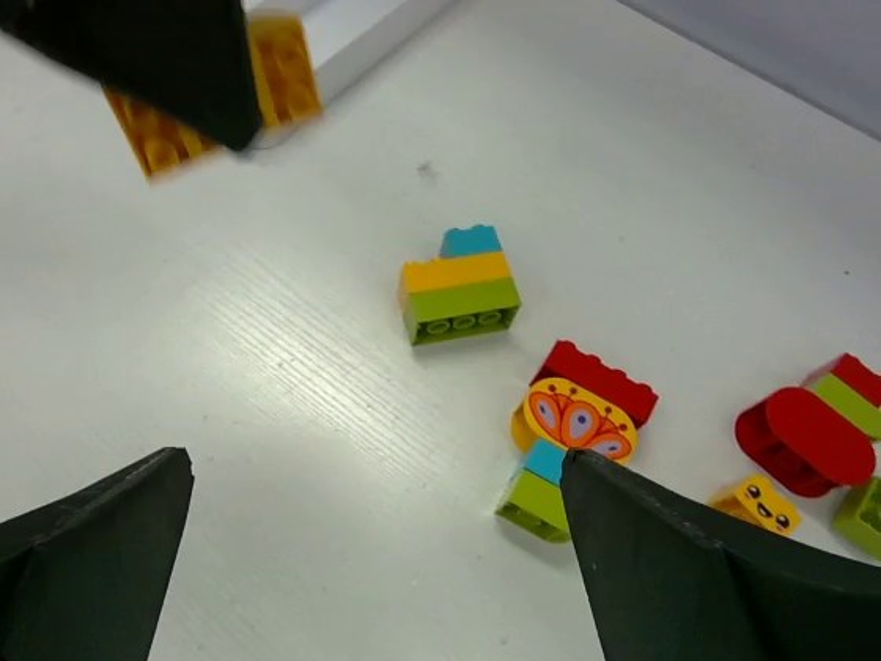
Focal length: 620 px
[request] A box must be placed so both the blue brick near (477, 240) and the small yellow face cube near (752, 499) are to its right in the image. Which one should it sit just beside, the small yellow face cube near (752, 499) or the blue brick near (477, 240)?
[reply] the blue brick
[request] Which way in the image would the small yellow face cube near (752, 499) need to slide to cover the blue brick near (477, 240), left or right?
[reply] left
[request] With scissors working up from the picture's bottom, which of the blue brick near (477, 240) or the small yellow face cube near (752, 499) do they reach first?
[reply] the small yellow face cube
